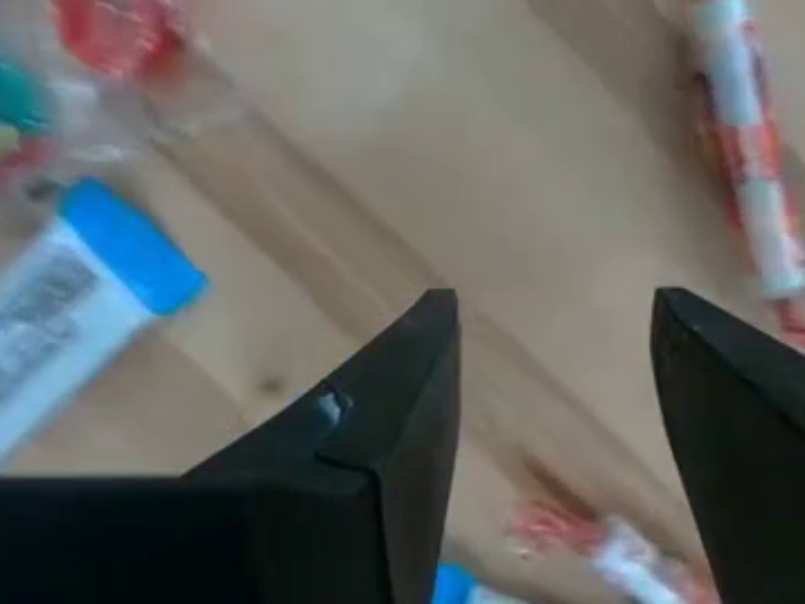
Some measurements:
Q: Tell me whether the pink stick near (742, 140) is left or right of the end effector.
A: right
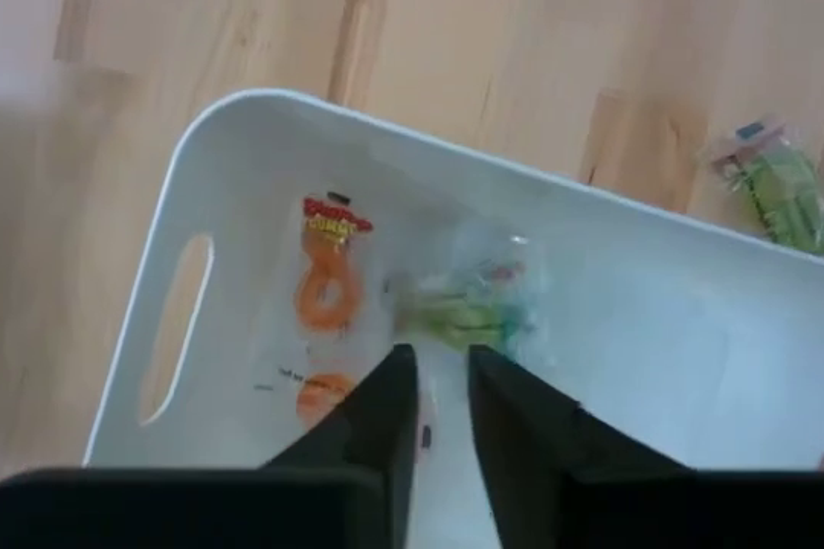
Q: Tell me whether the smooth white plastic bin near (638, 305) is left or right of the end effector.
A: right
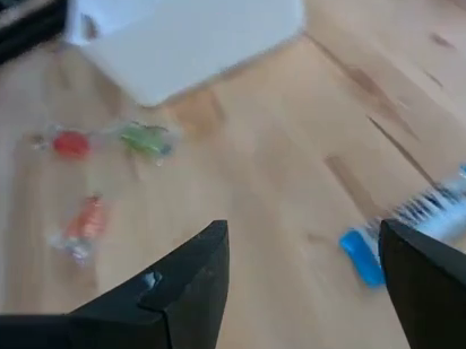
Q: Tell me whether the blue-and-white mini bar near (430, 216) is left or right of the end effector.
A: right
